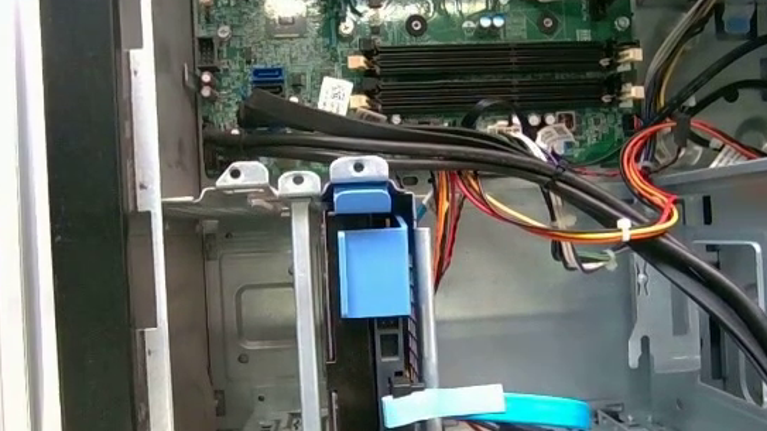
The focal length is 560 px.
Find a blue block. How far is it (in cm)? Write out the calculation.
Pixel: (373, 256)
Endpoints: (372, 229), (376, 316)
Span in the image = sqrt((376 - 372)^2 + (316 - 229)^2) = 87 px
Physical span ≈ 2.6 cm
Distance = focal length * physical span / span in the image = 560 * 2.6 / 87 = 16.7 cm
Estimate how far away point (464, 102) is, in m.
0.305
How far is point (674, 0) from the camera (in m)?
0.320
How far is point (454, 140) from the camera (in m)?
0.246
